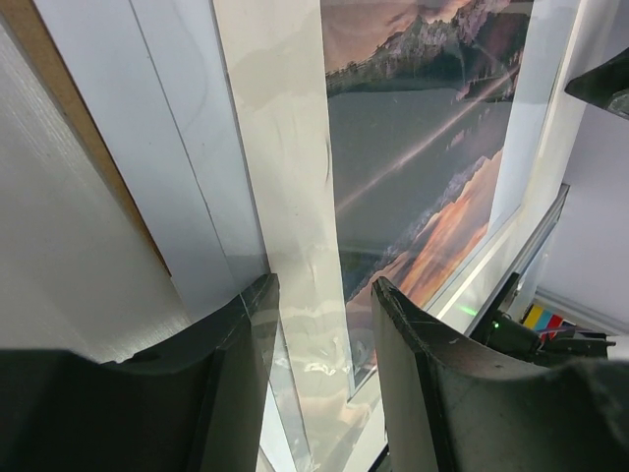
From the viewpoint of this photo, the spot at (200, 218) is 116 mm away.
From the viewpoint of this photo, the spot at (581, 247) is 725 mm away.
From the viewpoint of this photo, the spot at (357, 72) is 143 mm away.
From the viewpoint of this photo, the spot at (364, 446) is 338 mm away.
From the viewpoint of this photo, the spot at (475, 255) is 374 mm away.
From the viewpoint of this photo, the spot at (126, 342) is 115 mm away.
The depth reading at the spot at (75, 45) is 78 mm.
